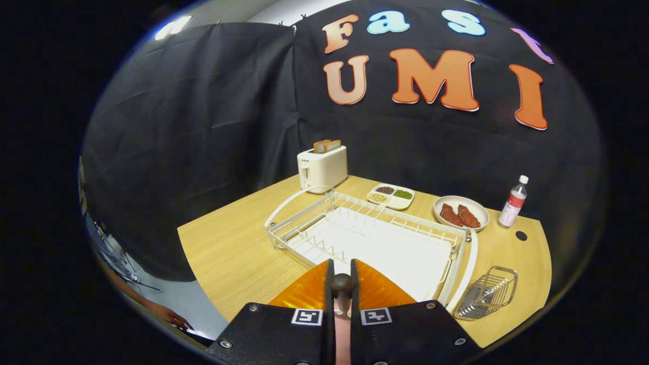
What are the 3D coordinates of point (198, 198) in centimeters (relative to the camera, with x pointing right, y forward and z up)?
(-69.0, 81.3, -9.0)

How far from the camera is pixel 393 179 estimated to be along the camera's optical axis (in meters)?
0.78

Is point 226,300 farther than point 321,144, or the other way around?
point 321,144

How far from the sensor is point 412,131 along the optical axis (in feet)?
2.07

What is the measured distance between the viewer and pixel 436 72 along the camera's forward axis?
44.6 cm

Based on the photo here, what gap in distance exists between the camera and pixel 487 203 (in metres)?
0.48

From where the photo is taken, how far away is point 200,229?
0.47m

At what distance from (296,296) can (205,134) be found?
0.96 metres

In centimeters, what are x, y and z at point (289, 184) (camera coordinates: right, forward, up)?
(-14.4, 74.6, -0.7)

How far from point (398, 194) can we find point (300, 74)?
0.93 meters

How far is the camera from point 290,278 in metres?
0.31

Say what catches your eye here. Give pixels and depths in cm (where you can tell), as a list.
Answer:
- spoon [342, 286]: 9.0 cm
- divided snack tray [391, 195]: 59.0 cm
- white toaster [321, 167]: 59.6 cm
- small bottle [513, 201]
- small wire basket [488, 293]
- white dish rack [369, 235]: 42.0 cm

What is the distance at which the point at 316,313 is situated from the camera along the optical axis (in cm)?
6.3

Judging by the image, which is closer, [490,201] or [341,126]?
[490,201]

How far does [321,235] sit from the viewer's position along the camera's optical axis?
1.434 feet

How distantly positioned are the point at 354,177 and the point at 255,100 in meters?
0.70

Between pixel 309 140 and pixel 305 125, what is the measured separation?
102 millimetres

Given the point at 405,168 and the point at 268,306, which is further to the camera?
the point at 405,168
